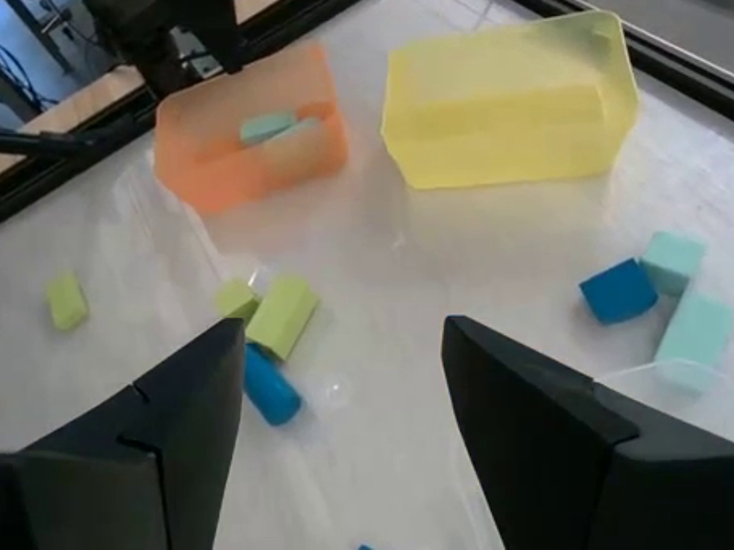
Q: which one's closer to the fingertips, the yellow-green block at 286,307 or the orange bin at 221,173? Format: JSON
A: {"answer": "yellow-green block"}
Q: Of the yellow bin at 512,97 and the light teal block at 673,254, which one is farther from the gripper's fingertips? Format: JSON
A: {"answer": "yellow bin"}
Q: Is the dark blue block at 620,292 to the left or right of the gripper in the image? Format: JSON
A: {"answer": "right"}
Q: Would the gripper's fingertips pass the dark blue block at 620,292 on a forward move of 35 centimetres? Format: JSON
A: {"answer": true}
